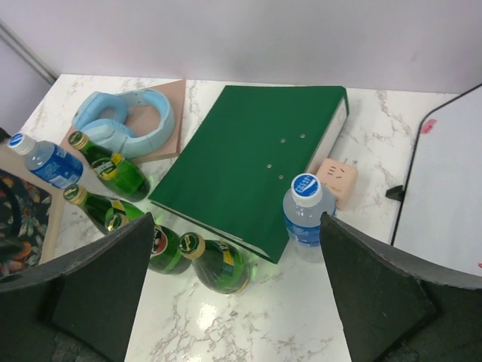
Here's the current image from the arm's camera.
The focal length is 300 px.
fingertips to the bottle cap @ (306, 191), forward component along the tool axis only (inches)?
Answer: About 4.0 inches.
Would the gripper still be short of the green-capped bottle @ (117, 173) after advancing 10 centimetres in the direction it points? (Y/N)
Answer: Y.
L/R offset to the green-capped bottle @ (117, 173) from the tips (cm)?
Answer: Left: 21.1 centimetres.
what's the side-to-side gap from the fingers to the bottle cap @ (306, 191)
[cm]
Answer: Right: 7.0 centimetres.
